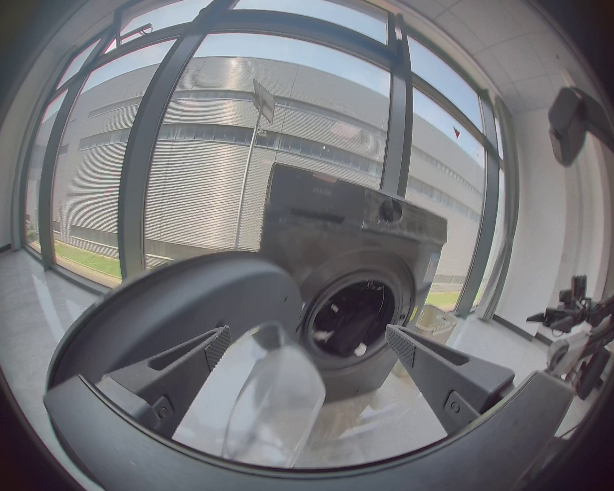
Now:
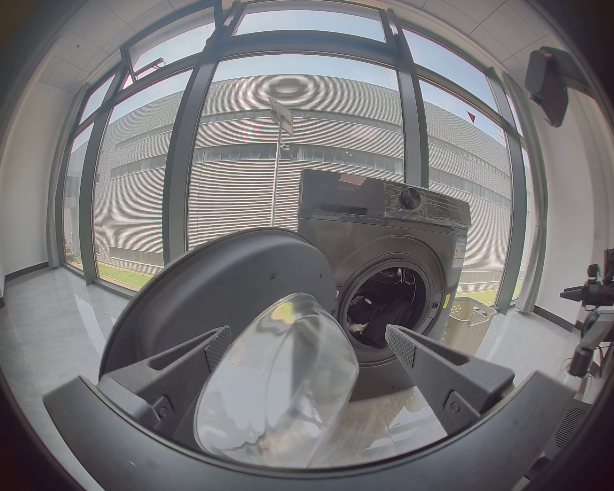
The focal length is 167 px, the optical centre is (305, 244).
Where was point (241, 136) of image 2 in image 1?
[219, 116]
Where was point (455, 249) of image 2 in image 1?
[428, 264]
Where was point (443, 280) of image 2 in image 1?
[412, 293]
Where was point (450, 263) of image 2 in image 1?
[421, 277]
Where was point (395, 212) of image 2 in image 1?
[373, 224]
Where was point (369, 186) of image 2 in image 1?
[347, 192]
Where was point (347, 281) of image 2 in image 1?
[315, 292]
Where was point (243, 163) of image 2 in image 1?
[214, 146]
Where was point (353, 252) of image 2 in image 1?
[323, 263]
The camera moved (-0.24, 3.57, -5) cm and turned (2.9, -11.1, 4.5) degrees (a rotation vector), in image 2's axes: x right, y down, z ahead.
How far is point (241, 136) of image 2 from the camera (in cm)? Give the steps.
Same point in image 1: (219, 116)
Lens distortion: too large to triangulate
Estimated depth ≈ 91.1 cm
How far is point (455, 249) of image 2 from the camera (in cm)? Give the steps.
Same point in image 1: (428, 264)
Lens distortion: too large to triangulate
Estimated depth ≈ 43.8 cm
